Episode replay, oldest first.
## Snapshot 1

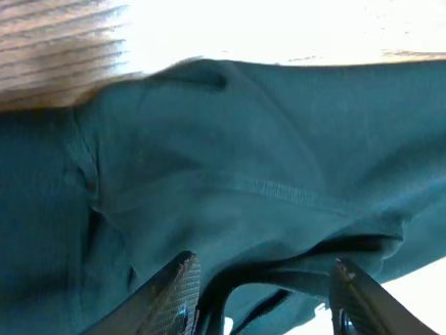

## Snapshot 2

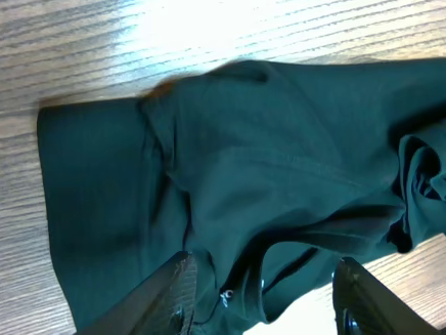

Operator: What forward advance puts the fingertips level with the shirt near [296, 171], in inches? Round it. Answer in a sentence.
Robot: The approach depth from the fingertips to the shirt near [296, 171] is about 5 inches.
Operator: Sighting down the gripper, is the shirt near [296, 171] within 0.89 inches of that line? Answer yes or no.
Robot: No
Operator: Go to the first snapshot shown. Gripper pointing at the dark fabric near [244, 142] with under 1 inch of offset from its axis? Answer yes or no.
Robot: Yes
